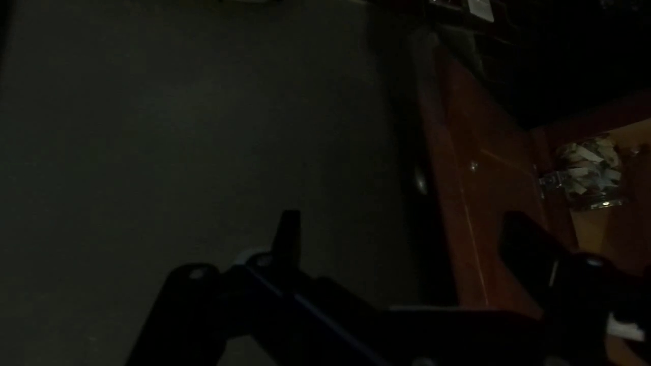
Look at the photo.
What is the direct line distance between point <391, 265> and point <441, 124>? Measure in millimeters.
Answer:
265 millimeters
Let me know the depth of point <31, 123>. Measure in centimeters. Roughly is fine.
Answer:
31 centimeters
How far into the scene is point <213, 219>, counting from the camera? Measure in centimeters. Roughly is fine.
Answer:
37 centimeters
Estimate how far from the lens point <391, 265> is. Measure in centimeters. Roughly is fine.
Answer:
47 centimeters
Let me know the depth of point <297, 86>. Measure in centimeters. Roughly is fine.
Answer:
46 centimeters
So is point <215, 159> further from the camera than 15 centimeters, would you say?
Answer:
yep
